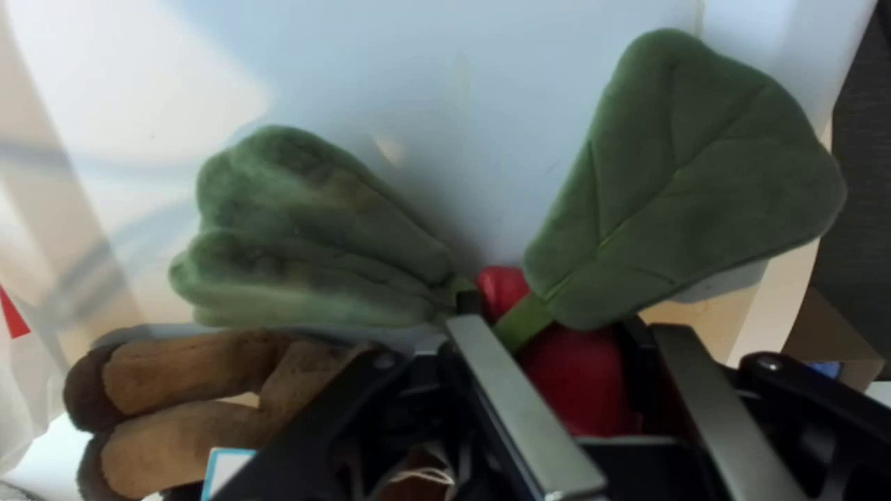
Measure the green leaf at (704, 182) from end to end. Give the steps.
Physical span ~ 6.5 cm
Opposite edges: (640, 309), (761, 73)
Apparent span = sqrt((761 - 640)**2 + (309 - 73)**2) = 265 px
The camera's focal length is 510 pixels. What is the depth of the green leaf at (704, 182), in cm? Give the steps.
Depth = focal length * physical span / apparent span = 510 * 6.5 / 265 = 12.5 cm
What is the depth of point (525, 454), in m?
0.080
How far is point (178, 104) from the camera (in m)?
0.153
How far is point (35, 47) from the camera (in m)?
0.143
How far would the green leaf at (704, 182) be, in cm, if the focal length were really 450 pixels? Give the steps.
Depth = focal length * physical span / apparent span = 450 * 6.5 / 265 = 11.0 cm
